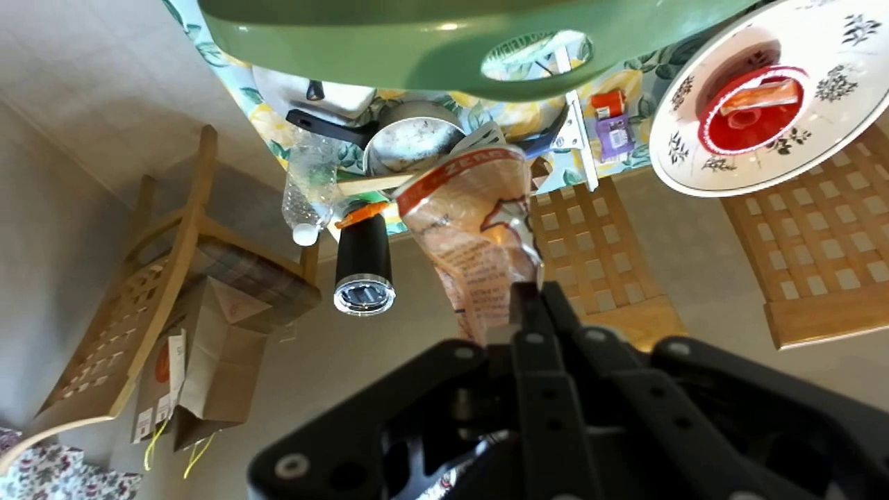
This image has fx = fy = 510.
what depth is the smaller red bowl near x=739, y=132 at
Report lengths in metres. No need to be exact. I'd say 0.75 metres.
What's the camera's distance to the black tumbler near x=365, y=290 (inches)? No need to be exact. It's about 31 inches away.
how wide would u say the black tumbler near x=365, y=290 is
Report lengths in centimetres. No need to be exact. About 8 centimetres.
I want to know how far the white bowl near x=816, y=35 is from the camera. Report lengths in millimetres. It's roughly 677 millimetres from the lens.
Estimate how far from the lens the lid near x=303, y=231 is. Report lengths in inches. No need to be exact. It's roughly 25 inches from the lens.
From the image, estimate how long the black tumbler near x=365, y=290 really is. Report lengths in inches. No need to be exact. 6 inches.
